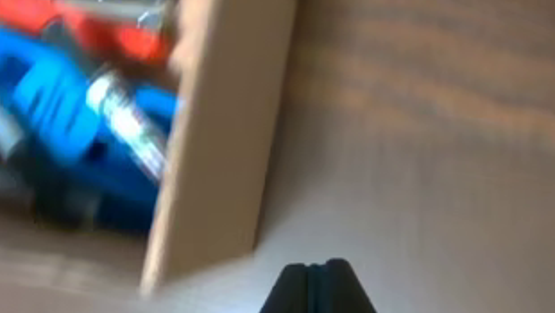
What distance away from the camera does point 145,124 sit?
11.22 inches

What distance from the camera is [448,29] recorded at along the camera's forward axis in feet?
0.906

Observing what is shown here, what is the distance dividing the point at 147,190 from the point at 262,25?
0.335ft

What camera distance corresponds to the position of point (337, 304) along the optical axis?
80 mm

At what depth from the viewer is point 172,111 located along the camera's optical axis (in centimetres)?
29.0

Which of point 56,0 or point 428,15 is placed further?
point 56,0

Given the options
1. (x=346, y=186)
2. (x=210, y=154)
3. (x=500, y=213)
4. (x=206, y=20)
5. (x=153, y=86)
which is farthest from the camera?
(x=153, y=86)

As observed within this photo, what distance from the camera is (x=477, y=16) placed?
0.894ft

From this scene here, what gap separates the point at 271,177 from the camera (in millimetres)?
297

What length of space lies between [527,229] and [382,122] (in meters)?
0.083

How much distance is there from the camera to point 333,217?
28.7 cm

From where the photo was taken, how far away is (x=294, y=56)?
0.975 ft

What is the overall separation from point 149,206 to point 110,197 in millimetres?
21

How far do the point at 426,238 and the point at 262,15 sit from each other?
12.8 centimetres

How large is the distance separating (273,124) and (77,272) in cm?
12.3

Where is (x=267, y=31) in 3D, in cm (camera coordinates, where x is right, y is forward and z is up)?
(-0.4, 26.0, 5.7)

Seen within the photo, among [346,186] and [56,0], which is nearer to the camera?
[346,186]

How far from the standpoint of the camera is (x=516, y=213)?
0.263 m

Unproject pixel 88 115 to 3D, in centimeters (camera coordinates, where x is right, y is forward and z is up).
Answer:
(-9.4, 29.6, 2.1)

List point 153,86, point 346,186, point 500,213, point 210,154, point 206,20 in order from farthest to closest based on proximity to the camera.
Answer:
point 153,86
point 346,186
point 500,213
point 210,154
point 206,20

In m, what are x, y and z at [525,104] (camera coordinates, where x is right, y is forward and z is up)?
(0.117, 0.264, 0.024)

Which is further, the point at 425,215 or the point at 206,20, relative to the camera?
the point at 425,215

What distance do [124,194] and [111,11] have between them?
0.097 meters
